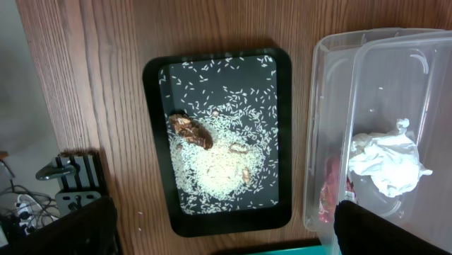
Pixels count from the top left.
Is the black tray @ (267, 217) more than 10cm wide, edge to edge? -> yep
